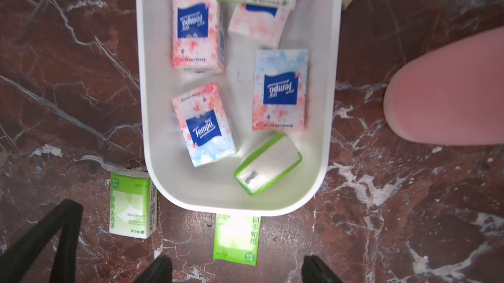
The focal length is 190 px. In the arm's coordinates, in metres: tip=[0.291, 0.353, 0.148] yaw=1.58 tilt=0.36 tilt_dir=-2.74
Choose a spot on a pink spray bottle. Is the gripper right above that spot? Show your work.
Pink spray bottle: pixel (451, 90)
Where the gripper would land: (250, 201)
Gap right in the picture ≈ 0.146 m
Gap up in the picture ≈ 0.092 m
Picture right, in the arm's axes = (cos(yaw), sin(yaw)) = (cos(1.58), sin(1.58)) = (-0.009, 1.000)
Picture up, in the arm's axes = (-sin(yaw), cos(yaw)) = (-1.000, -0.009)
Move = gap right * picture right + gap up * picture up = 0.146 * (-0.009, 1.000) + 0.092 * (-1.000, -0.009) = (-0.093, 0.145) m
Goal = tip + move = (0.291, 0.353) + (-0.093, 0.145) = (0.198, 0.498) m
Length of the move = sqrt((-0.093)^2 + 0.145^2) = 0.172 m
Lined up (within 0.02 m)? 0.172 >= 0.02, so no
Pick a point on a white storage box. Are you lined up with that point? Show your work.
White storage box: pixel (149, 110)
Where the gripper would land: (250, 201)
Gap right in the picture ≈ -0.093 m
Gap up in the picture ≈ 0.079 m
Picture right, in the arm's axes = (cos(yaw), sin(yaw)) = (cos(1.58), sin(1.58)) = (-0.009, 1.000)
Picture up, in the arm's axes = (-sin(yaw), cos(yaw)) = (-1.000, -0.009)
Move = gap right * picture right + gap up * picture up = -0.093 * (-0.009, 1.000) + 0.079 * (-1.000, -0.009) = (-0.078, -0.094) m
Goal = tip + move = (0.291, 0.353) + (-0.078, -0.094) = (0.213, 0.259) m
Length of the move = sqrt((-0.078)^2 + (-0.094)^2) = 0.122 m
Lined up (within 0.02 m)? 0.122 >= 0.02, so no
